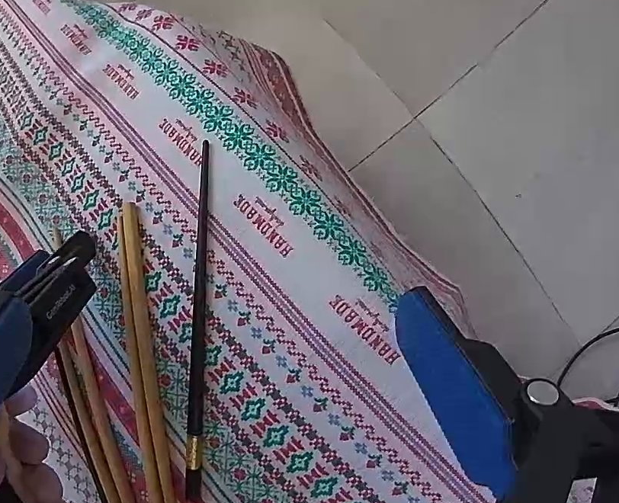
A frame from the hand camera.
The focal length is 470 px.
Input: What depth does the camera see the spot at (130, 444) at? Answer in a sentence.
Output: The distance from the camera to the spot at (130, 444) comes out to 9.8 inches.
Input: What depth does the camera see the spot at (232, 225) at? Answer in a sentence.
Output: The distance from the camera to the spot at (232, 225) comes out to 9.4 inches.
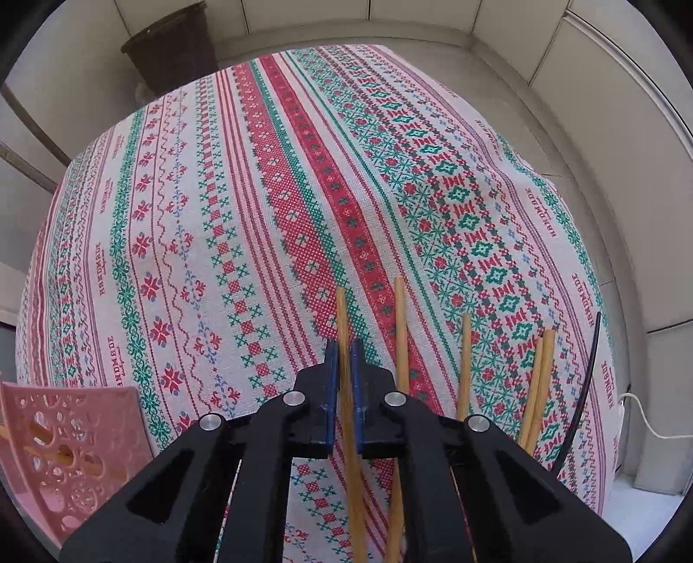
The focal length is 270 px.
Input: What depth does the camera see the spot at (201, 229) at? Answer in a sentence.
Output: The distance from the camera to the spot at (201, 229) comes out to 5.2 inches.
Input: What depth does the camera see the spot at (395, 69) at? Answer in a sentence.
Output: The distance from the camera to the spot at (395, 69) comes out to 7.4 inches.
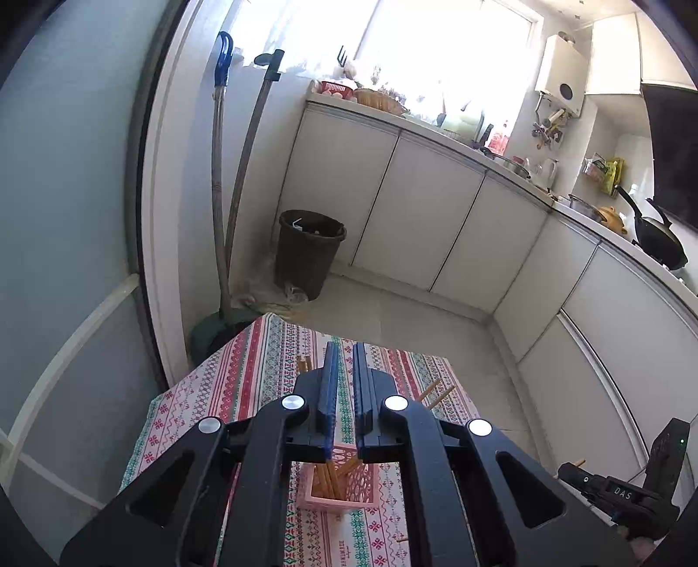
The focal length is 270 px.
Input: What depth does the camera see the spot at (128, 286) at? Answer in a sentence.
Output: The distance from the camera to the spot at (128, 286) comes out to 9.3 inches.
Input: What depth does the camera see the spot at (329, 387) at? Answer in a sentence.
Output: The distance from the camera to the spot at (329, 387) comes out to 3.6 inches.
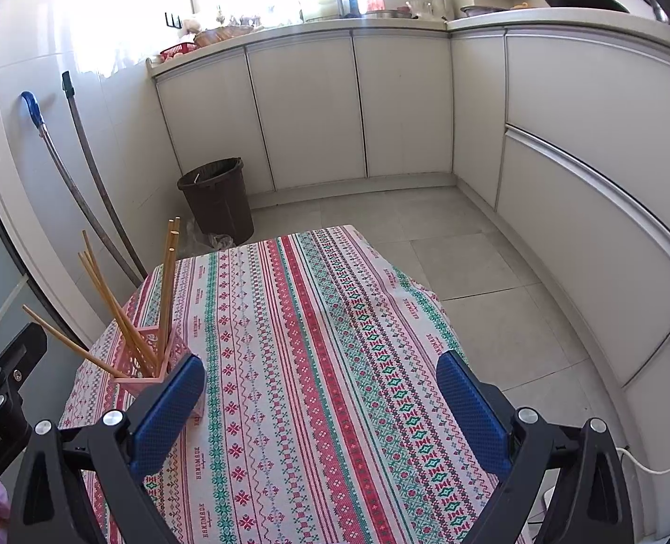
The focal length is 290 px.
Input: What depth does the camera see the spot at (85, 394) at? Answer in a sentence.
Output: The distance from the camera to the spot at (85, 394) comes out to 12.1 inches.
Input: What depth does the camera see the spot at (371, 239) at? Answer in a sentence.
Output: The distance from the camera to the spot at (371, 239) comes out to 39.9 inches.
